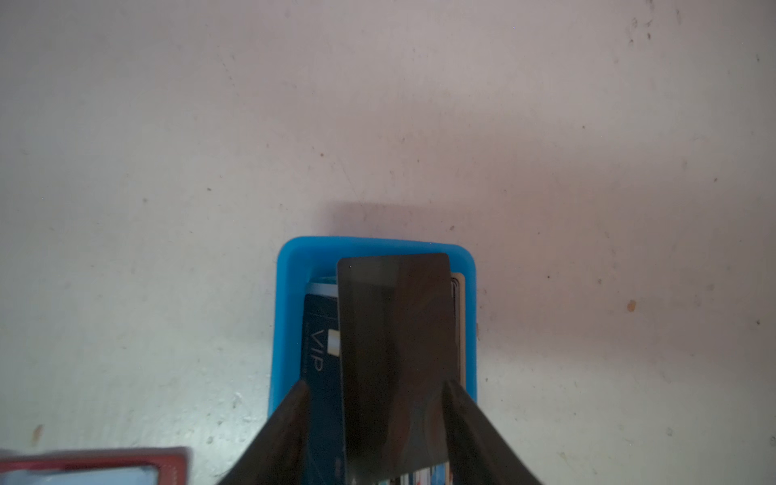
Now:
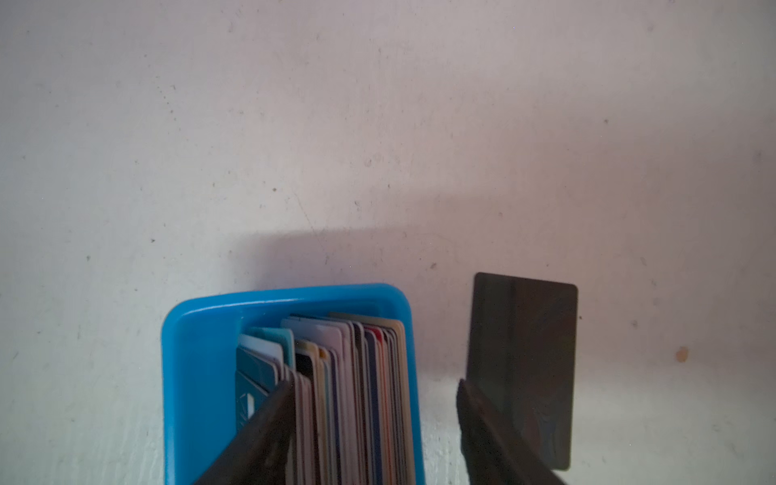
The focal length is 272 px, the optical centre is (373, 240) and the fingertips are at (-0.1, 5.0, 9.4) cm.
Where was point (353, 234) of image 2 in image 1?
[387, 197]
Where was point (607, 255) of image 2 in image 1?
[582, 228]
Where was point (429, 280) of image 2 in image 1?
[448, 239]
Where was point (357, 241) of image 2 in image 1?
[391, 204]
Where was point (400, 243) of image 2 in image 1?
[426, 208]
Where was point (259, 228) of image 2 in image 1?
[306, 186]
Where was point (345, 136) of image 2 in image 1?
[383, 117]
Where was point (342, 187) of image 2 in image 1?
[379, 158]
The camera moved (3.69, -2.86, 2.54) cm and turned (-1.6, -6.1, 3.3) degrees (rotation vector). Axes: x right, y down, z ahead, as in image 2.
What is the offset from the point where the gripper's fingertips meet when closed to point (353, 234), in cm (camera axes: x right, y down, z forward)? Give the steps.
Same point in image 1: (387, 197)
Lens distortion: small
Corrected for the turn = (387, 197) rotated by (1.6, 6.1, -3.3) degrees = (414, 187)
Parallax in x = 414 - 353 = 61 px
Pixels from centre = 414 - 373 = 41 px
Depth = (focal length · move right - pixels from centre · move ahead) / parallax = (272 · 3.69 - 41 · 2.54) / 61 = (1003.68 - 104.14) / 61 = 899.54 / 61 = 14.7 cm
Right of the camera = (x - centre x) · depth / focal length = (353 - 373) · 14.7 / 272 = -1.1 cm
Down from the camera = (y - centre y) · depth / focal length = (234 - 240) · 14.7 / 272 = -0.3 cm
Offset = (right, down, depth) - fingertips = (-1.1, -0.3, 14.7) - (-0.1, 5.0, 9.4) = (-1.0, -5.3, 5.3) cm
Would closing now pinch that exact spot? no
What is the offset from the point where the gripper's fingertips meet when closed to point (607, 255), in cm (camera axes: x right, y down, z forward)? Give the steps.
Same point in image 1: (582, 228)
Lens distortion: small
Corrected for the turn = (582, 228) rotated by (1.6, 6.1, -3.3) degrees = (632, 205)
Parallax in y = 205 - 255 = -50 px
Pixels from centre = 205 - 240 = -35 px
Depth = (focal length · move down - pixels from centre · move ahead) / parallax = (272 · (-2.86) - (-35) · 2.54) / (-50) = (-777.92 - (-88.9)) / (-50) = -689.02 / (-50) = 13.8 cm
Right of the camera = (x - centre x) · depth / focal length = (607 - 373) · 13.8 / 272 = 11.9 cm
Down from the camera = (y - centre y) · depth / focal length = (255 - 240) · 13.8 / 272 = 0.8 cm
Offset = (right, down, depth) - fingertips = (11.9, 0.8, 13.8) - (-0.1, 5.0, 9.4) = (12.0, -4.2, 4.4) cm
Would closing now pinch that exact spot? no
